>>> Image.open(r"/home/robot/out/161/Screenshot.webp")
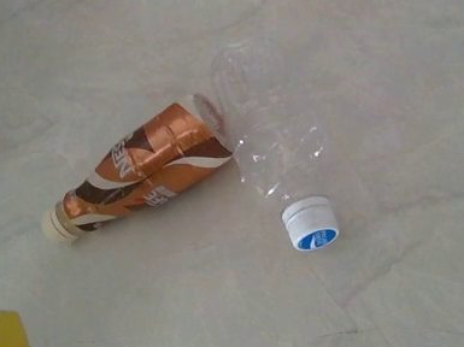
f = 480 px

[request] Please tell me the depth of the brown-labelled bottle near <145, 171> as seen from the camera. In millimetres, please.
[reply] Approximately 338 millimeters.
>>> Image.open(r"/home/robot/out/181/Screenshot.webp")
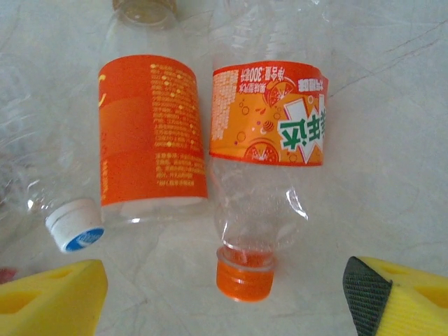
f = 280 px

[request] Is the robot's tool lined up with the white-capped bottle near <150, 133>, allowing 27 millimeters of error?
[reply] No.
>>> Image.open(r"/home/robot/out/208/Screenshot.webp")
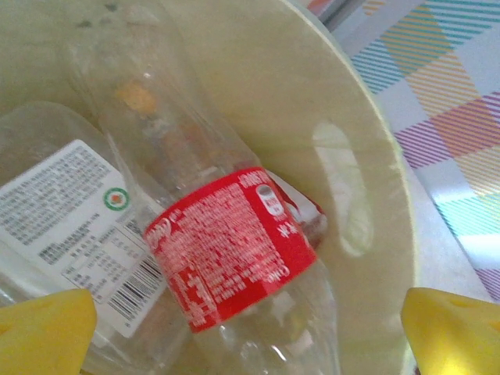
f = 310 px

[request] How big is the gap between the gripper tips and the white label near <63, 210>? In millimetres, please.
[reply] Approximately 100 millimeters.
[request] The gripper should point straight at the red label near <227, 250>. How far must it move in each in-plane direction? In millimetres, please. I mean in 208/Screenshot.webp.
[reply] Left: 7 millimeters, then up: 3 millimeters.
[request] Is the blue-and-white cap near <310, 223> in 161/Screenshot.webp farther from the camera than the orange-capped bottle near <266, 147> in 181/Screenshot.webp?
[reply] Yes.
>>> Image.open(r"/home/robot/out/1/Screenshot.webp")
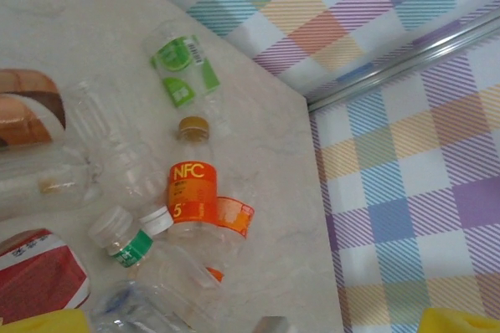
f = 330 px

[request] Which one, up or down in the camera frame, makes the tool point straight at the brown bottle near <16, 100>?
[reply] Up.
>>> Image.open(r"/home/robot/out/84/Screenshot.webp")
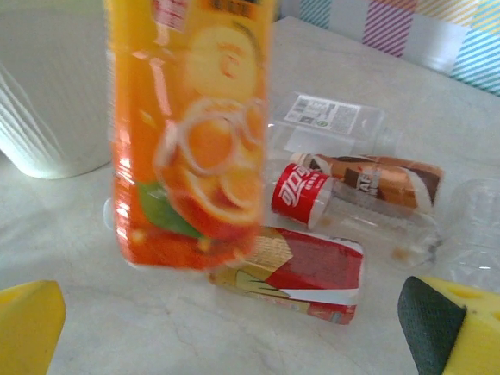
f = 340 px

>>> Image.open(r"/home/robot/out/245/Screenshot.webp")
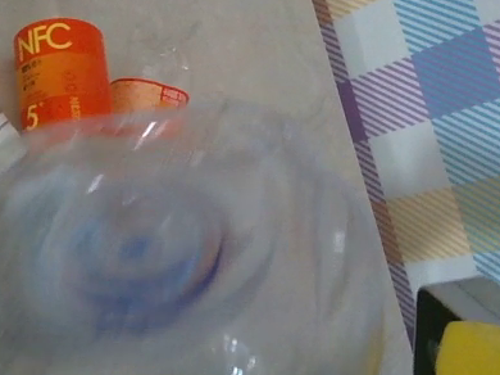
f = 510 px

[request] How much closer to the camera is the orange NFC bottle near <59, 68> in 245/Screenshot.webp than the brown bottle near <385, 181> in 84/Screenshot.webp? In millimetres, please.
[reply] 51 millimeters.
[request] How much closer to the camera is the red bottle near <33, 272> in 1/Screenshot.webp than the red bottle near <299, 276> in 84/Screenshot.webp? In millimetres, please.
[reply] 64 millimeters.
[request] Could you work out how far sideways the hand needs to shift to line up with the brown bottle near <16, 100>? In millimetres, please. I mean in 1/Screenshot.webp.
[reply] Left: 173 millimeters.
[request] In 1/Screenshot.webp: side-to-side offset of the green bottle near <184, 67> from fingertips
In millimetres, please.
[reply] Left: 84 millimeters.
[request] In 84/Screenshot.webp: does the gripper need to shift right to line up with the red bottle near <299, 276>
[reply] Yes.
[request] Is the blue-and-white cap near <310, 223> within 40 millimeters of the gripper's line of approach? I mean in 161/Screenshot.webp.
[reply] No.
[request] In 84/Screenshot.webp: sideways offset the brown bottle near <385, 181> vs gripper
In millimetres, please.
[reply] Right: 163 millimeters.
